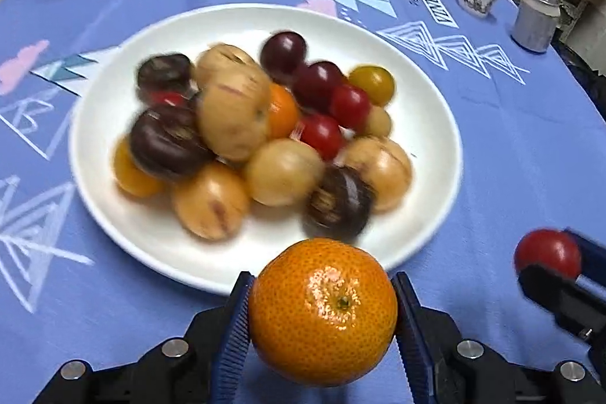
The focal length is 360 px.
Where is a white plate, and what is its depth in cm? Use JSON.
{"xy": [439, 144], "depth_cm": 23.7}
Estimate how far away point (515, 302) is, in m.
0.205
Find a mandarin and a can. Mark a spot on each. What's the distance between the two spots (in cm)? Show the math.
Mandarin: pixel (323, 310), depth ≈ 9.1 cm
Can: pixel (535, 19), depth ≈ 41.3 cm
Offset in the image plane ≈ 42.0 cm
Depth offset = 41.3 − 9.1 = 32.2 cm
Total distance = √(offset in the image plane² + depth offset²) = √(42.0² + 32.2²) = 52.9 cm
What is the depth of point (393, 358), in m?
0.173
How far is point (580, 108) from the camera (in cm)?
39.0
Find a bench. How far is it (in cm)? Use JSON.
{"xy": [526, 155], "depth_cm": 29.7}
